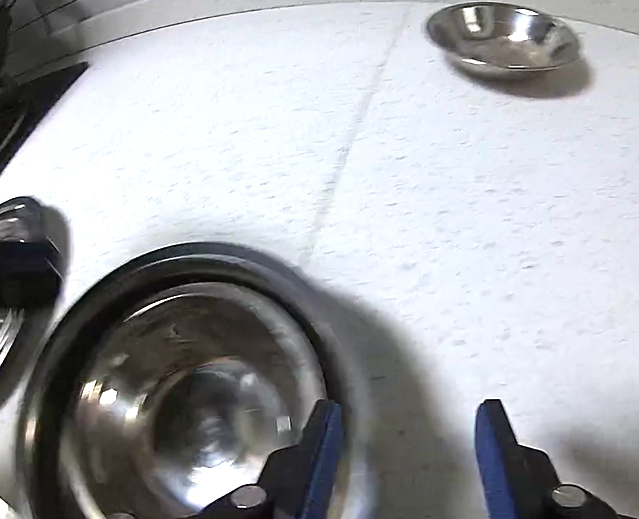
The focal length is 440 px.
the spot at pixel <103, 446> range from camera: 183 mm.
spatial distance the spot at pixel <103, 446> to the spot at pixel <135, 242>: 148 mm.
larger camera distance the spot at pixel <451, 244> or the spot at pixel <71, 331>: The spot at pixel <451, 244>.
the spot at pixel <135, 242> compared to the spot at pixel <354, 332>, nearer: The spot at pixel <354, 332>.
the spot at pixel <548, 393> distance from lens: 176 mm.
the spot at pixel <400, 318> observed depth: 215 mm.
